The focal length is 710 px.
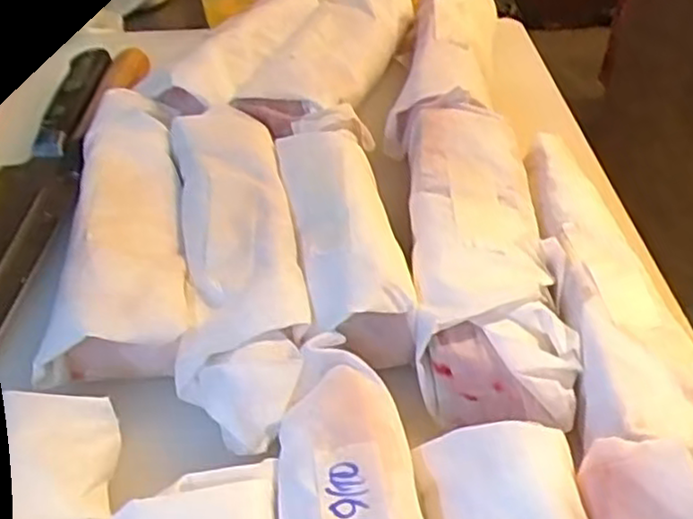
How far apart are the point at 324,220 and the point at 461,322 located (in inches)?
3.24

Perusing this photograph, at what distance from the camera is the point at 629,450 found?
9.35 inches

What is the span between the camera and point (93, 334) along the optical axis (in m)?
0.281

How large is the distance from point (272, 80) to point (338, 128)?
2.34 inches

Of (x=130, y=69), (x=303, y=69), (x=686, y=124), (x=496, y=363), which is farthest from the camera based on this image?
(x=686, y=124)

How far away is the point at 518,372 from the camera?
283mm

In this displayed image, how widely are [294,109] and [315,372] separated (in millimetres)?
182

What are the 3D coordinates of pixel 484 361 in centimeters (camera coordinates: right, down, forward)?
(5.6, 4.2, 29.0)

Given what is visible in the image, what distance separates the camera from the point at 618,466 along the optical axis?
0.235 m

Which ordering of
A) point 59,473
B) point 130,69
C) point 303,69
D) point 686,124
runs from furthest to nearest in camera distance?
point 686,124
point 130,69
point 303,69
point 59,473

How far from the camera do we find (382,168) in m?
0.438

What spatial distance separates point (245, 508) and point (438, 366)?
97mm

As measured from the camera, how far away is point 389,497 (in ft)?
0.778

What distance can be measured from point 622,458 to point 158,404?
196 millimetres

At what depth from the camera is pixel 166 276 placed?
318 millimetres

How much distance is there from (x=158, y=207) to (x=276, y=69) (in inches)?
4.75

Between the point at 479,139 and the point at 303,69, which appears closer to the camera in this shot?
the point at 479,139

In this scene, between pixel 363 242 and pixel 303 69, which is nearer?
pixel 363 242

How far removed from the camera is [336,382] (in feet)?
0.933

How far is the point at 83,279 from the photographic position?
0.985 ft

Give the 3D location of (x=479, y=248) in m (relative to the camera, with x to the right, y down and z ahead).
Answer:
(0.060, -0.005, 0.323)

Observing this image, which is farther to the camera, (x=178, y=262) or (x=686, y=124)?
(x=686, y=124)

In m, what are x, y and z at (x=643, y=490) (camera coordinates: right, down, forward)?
(0.095, 0.074, 0.228)
